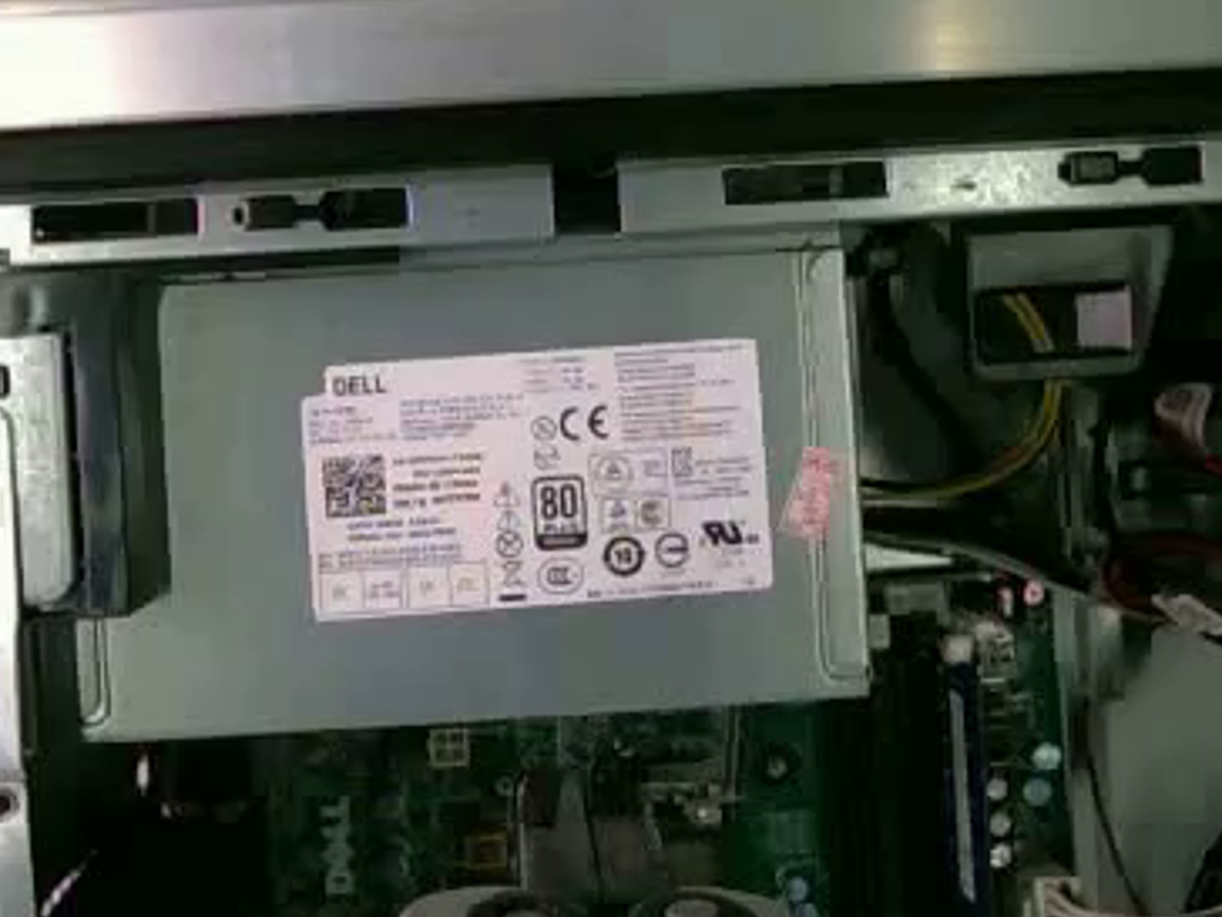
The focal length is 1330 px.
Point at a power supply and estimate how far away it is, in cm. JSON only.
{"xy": [491, 485], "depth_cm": 22.4}
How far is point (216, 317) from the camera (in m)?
0.222
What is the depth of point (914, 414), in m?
0.378
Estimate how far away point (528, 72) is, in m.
0.386
